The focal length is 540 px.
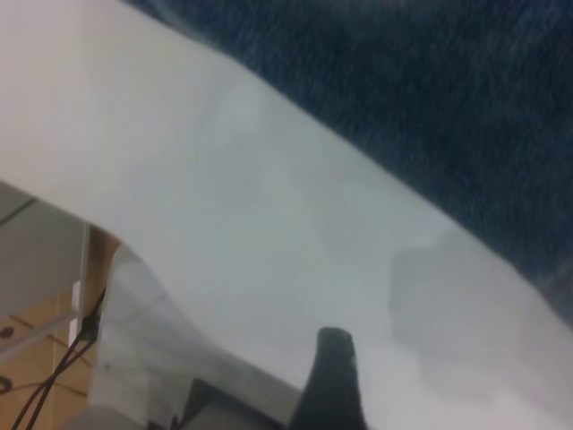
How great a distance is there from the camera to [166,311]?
0.61 meters

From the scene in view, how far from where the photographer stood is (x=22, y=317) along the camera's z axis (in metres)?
1.30

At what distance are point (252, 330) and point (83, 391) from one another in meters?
1.15

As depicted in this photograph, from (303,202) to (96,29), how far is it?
3.98 inches

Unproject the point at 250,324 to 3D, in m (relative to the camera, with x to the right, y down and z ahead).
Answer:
(-0.012, 0.040, 0.207)

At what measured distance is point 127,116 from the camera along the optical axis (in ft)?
0.68

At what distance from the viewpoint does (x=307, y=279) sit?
19.5 cm

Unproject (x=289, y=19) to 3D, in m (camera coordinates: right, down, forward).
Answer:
(0.002, -0.059, 0.162)

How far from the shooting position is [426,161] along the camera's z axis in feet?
0.53

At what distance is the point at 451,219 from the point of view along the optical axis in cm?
17.0

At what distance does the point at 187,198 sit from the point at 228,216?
1.8cm

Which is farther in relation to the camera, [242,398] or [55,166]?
[242,398]

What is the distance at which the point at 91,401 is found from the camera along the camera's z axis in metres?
0.69

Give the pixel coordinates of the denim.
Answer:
(430, 107)

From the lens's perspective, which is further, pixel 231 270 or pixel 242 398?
pixel 242 398

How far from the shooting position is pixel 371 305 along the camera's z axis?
0.622 ft

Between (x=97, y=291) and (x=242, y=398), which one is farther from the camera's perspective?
(x=97, y=291)

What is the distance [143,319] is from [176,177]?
0.46 meters
